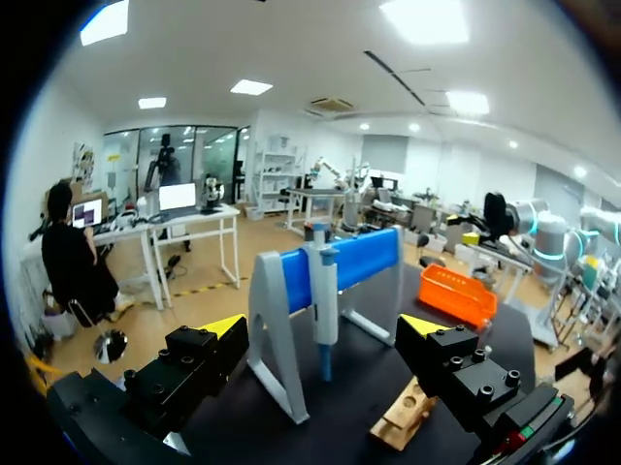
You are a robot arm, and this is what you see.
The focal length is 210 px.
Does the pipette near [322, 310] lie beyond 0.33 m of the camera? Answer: nope
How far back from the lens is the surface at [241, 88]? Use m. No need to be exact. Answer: 2.7 m
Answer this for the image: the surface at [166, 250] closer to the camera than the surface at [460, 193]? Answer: yep
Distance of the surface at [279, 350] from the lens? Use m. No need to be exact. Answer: 0.2 m
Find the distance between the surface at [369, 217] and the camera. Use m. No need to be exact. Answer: 3.4 m
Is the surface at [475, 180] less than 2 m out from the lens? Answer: nope
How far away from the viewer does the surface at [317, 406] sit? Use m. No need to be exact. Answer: 0.3 m
